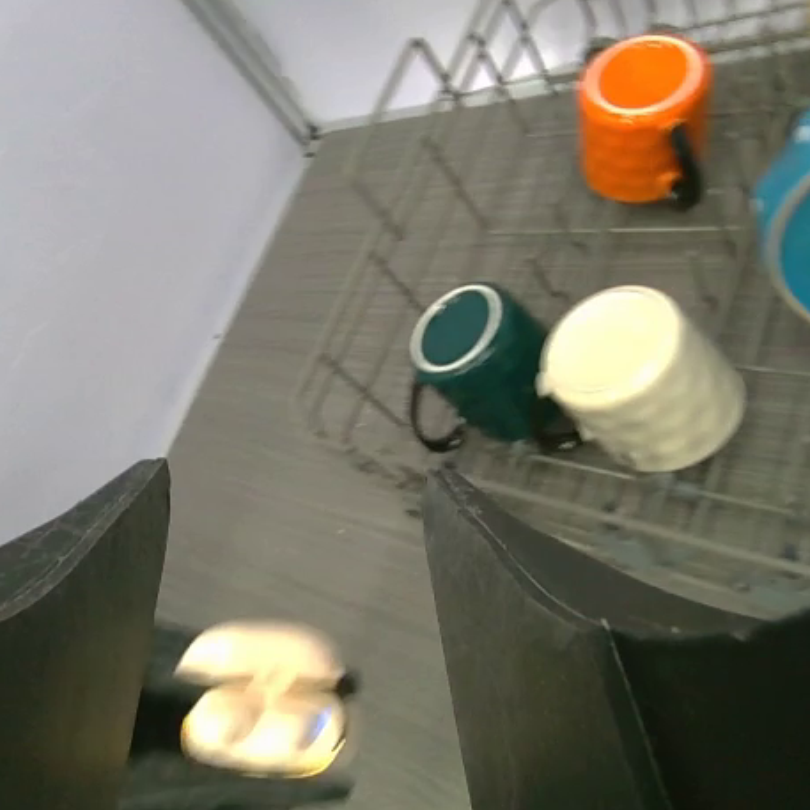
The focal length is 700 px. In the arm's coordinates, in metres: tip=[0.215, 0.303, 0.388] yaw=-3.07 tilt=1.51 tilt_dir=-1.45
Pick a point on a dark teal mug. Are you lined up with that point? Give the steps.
Dark teal mug: at (474, 341)
Going straight down, the gripper lands at: (673, 741)
Gap right in the picture ≈ -0.031 m
Gap up in the picture ≈ 0.222 m
Picture right, in the arm's axes = (cos(yaw), sin(yaw)) = (cos(-3.07), sin(-3.07)) = (-0.997, -0.072)
Picture up, in the arm's axes = (-sin(yaw), cos(yaw)) = (0.072, -0.997)
Move = gap right × picture right + gap up × picture up = -0.031 × (-0.997, -0.072) + 0.222 × (0.072, -0.997) = (0.047, -0.219) m
New position = tip + move = (0.215, 0.303) + (0.047, -0.219) = (0.262, 0.084) m
Length of the move = √(0.047² + (-0.219)²) = 0.224 m
Lined up (within 0.02 m)? 0.224 ≥ 0.02, so no
